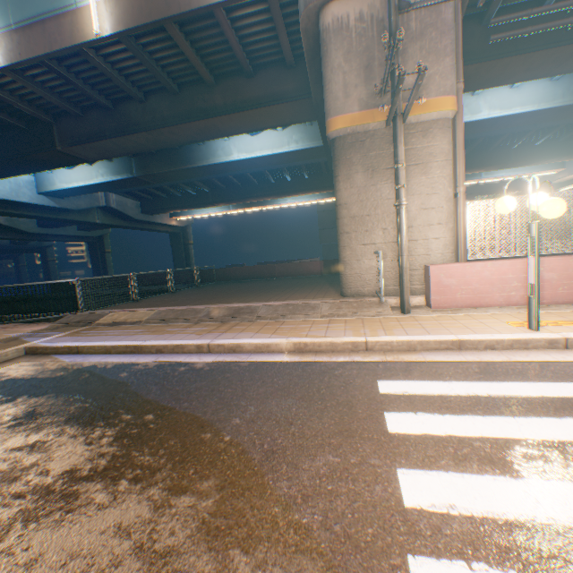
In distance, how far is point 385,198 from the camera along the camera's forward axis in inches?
305

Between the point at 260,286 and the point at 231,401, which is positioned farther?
the point at 260,286

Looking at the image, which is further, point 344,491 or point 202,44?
point 202,44

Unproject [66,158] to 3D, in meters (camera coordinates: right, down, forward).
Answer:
(-12.10, -7.02, 15.77)

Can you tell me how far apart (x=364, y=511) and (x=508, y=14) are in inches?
610

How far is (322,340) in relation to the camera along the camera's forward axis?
488 cm

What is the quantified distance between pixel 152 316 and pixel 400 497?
300 inches

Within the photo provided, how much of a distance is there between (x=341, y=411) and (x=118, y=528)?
207cm

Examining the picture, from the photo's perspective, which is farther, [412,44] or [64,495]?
[412,44]

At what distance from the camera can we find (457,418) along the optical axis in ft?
9.03

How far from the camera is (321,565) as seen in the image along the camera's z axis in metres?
1.55

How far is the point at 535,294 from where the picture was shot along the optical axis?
4.39 metres

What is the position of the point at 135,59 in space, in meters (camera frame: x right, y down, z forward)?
(-5.90, -8.87, 11.20)

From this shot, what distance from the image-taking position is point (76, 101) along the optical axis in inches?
520

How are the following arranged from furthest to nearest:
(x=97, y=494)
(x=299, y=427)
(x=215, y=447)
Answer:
(x=299, y=427) > (x=215, y=447) > (x=97, y=494)

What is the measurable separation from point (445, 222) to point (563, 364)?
185 inches

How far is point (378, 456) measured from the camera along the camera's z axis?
7.67ft

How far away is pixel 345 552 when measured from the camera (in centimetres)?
161

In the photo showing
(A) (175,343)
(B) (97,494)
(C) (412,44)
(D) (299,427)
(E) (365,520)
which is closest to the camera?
(E) (365,520)

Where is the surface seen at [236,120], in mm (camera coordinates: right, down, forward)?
(-2264, -7568, 13055)

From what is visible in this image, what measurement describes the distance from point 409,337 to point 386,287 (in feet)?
11.5

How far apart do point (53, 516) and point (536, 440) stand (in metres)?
3.74

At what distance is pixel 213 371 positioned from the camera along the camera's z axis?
4484 mm
